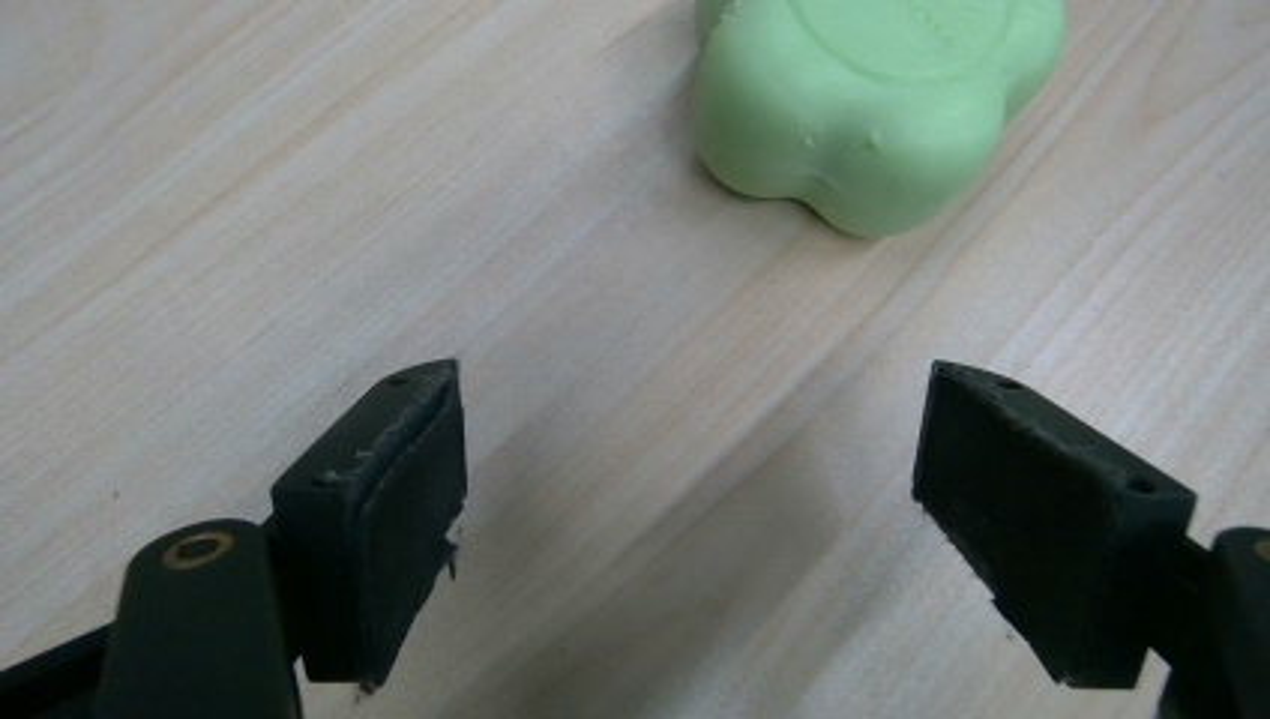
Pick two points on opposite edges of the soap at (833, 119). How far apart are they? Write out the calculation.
Physical size ≈ 5.2 cm
Endpoints: (693, 119), (1007, 119)
Apparent size = 1007 − 693 = 314 px
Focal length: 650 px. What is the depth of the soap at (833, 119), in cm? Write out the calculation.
Distance from the camera = focal length × physical size / apparent size = 650 × 5.2 / 314 = 10.8 cm
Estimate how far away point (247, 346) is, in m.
0.123
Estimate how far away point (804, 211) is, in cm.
13.6
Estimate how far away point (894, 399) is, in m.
0.128
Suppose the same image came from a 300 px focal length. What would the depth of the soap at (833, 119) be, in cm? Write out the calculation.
Distance from the camera = focal length × physical size / apparent size = 300 × 5.2 / 314 = 5.0 cm
